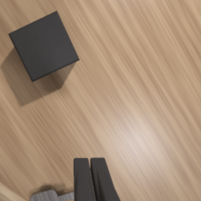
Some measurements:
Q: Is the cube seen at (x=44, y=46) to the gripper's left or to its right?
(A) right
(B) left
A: B
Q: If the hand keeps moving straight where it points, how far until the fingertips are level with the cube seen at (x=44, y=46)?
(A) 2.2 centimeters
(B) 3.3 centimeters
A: A
